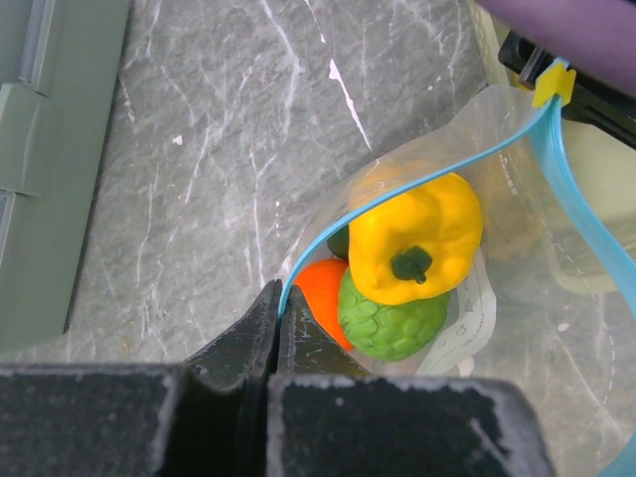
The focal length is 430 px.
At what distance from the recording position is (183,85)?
45.5 centimetres

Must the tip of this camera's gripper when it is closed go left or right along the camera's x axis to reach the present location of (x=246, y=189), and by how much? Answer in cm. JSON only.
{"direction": "left", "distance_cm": 5.9}

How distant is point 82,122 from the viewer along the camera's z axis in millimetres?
430

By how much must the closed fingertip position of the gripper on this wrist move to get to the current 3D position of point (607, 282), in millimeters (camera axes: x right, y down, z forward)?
(185, 8, 112)

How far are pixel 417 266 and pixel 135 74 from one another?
1.357ft

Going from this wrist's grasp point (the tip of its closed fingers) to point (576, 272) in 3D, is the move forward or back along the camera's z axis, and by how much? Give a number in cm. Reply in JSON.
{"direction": "forward", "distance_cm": 12.0}

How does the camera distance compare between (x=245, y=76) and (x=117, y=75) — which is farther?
(x=117, y=75)

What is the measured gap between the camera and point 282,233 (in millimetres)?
410

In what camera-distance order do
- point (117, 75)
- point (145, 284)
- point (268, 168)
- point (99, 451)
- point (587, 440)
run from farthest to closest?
point (117, 75) > point (145, 284) > point (268, 168) > point (587, 440) > point (99, 451)

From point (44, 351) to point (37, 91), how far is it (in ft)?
0.948

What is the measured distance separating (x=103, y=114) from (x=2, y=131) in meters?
0.132

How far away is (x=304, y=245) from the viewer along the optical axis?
381 mm

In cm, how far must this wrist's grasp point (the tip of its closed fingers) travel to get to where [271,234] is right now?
26.7

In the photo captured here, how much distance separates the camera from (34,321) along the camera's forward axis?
419mm

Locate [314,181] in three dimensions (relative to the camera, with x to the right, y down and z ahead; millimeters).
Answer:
(-4, -54, 406)

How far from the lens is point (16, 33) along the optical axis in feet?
1.177

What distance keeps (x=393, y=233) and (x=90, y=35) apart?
39.6cm

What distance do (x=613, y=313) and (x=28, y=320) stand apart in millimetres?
519

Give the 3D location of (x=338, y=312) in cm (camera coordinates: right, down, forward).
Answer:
(1.2, 4.6, 26.8)

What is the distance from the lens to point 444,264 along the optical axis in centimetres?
22.9

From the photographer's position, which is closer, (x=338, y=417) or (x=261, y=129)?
(x=338, y=417)

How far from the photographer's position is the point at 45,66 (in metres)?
0.373

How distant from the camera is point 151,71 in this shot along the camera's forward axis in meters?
0.468

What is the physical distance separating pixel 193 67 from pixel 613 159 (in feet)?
1.312

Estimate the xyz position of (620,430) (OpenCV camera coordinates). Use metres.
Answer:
(0.225, 0.143, 0.323)

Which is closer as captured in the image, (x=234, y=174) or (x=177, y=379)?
(x=177, y=379)

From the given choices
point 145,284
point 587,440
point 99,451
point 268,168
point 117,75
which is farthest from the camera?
point 117,75
